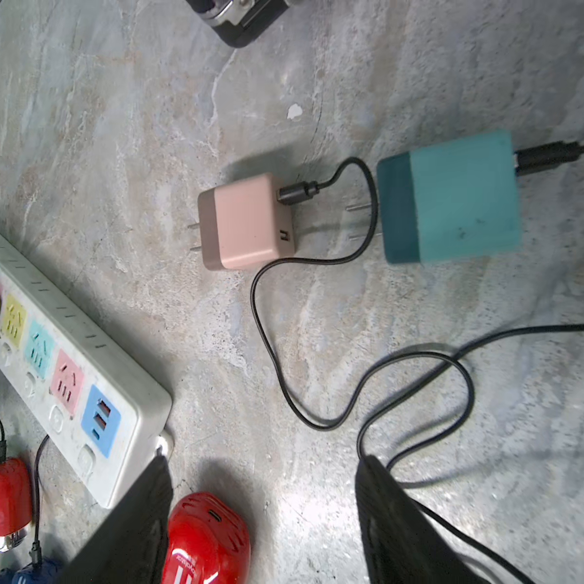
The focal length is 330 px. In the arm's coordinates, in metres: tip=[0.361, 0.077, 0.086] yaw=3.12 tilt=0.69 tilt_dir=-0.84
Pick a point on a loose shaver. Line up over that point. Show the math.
Loose shaver: pixel (206, 546)
Spot straight below the gripper: (339, 397)
Offset right in the image ≈ -0.065 m
Offset up in the image ≈ -0.078 m
Image right, in the arm's axes = (cos(yaw), sin(yaw)) = (cos(3.12), sin(3.12)) = (-1.000, 0.022)
Image up, in the arm's axes = (-sin(yaw), cos(yaw)) = (-0.022, -1.000)
Move = offset right · image right + offset up · image up = -0.065 · (-1.000, 0.022) + (-0.078) · (-0.022, -1.000) = (0.067, 0.077) m
Goal = tip + move = (0.361, 0.077) + (0.067, 0.077) = (0.428, 0.154) m
Distance to move = √(0.067² + 0.077²) = 0.102 m
Lined up to begin with (within 0.02 m)? 0.102 ≥ 0.02, so no
